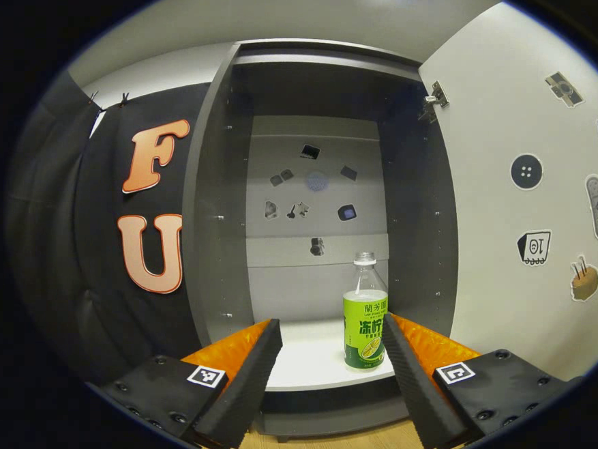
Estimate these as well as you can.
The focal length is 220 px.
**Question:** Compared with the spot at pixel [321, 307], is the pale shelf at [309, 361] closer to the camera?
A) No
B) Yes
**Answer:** B

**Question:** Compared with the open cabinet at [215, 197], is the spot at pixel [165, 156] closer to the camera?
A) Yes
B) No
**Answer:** B

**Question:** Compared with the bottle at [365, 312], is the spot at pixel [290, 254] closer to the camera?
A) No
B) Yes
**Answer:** A

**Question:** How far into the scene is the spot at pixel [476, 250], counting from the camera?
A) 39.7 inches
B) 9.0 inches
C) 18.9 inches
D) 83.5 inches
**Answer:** B

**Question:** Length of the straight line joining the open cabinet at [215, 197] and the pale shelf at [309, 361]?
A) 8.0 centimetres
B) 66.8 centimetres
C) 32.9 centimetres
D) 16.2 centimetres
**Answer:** C

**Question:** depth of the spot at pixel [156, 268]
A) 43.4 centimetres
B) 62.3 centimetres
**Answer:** B

